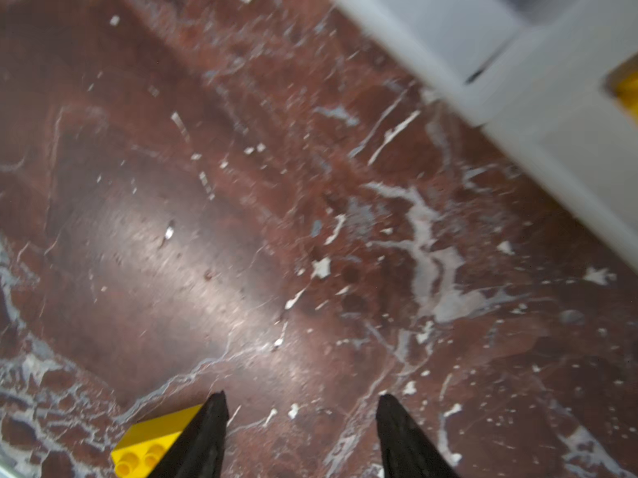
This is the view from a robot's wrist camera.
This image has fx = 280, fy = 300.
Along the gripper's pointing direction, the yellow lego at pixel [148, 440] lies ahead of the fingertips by 2.8 cm.
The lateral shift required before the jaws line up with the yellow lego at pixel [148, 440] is 7.8 cm to the left.
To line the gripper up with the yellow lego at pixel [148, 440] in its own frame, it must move 6.3 cm down.
